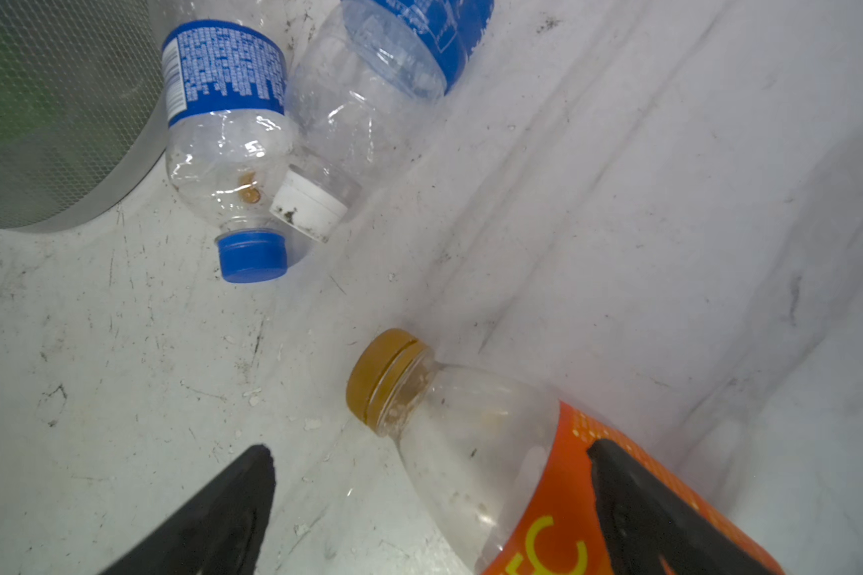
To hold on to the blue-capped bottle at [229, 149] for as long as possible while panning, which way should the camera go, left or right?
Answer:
left
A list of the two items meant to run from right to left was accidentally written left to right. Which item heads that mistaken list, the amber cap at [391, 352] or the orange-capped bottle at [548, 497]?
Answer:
the amber cap
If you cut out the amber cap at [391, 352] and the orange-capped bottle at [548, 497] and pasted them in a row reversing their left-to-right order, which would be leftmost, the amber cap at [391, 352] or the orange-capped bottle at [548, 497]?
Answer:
the orange-capped bottle
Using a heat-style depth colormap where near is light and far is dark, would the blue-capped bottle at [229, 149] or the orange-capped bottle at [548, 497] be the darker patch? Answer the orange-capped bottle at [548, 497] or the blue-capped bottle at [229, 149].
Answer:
the blue-capped bottle
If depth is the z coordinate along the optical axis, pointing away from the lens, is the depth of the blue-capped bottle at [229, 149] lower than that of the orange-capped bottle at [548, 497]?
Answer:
no
